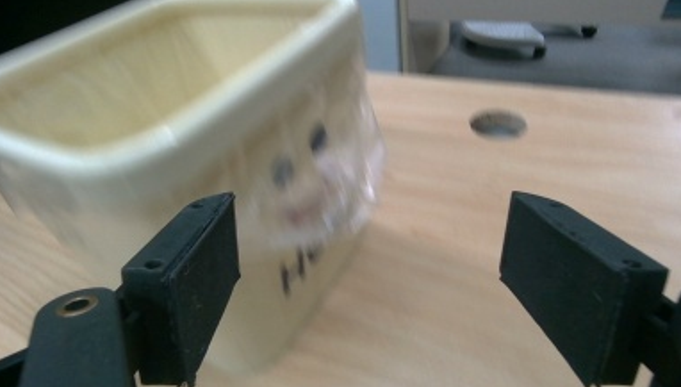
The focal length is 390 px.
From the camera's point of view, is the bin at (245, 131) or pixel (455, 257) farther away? pixel (455, 257)
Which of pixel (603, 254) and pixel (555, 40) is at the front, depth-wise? pixel (603, 254)
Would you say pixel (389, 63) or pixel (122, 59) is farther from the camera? pixel (389, 63)
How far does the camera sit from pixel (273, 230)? 157 millimeters
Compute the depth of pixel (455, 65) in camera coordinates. 1839 millimeters
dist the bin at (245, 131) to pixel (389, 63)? 1576 millimeters
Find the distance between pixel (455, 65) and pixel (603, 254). 1942 millimeters
